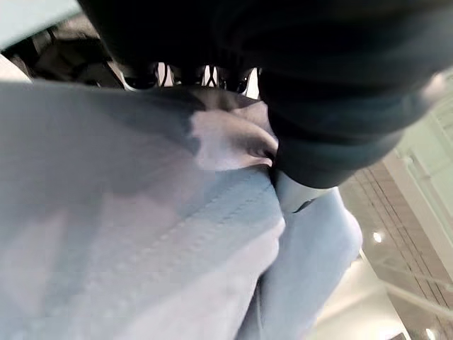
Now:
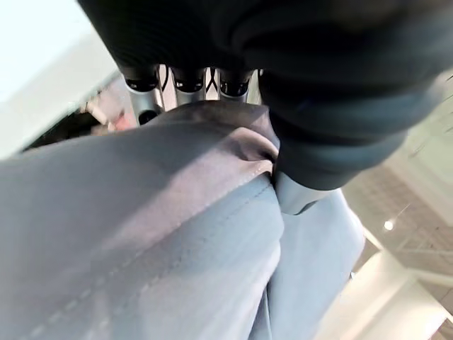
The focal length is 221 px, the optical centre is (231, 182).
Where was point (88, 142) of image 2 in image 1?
moved
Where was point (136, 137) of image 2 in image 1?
moved
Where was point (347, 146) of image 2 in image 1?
on the gripper
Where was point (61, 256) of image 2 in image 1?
out of view
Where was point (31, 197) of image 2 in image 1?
out of view
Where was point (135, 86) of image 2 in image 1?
on the gripper
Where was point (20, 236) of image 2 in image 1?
out of view
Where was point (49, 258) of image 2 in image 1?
out of view
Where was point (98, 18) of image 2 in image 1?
on the gripper
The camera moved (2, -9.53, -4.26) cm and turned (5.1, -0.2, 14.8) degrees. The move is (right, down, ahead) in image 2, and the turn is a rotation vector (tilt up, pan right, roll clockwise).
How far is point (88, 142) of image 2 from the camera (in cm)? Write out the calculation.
Same point in image 1: it moved, so can't triangulate
Estimated depth ≈ 9.5 cm
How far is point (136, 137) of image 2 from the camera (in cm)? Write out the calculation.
Same point in image 1: it moved, so can't triangulate
Estimated depth ≈ 9.7 cm
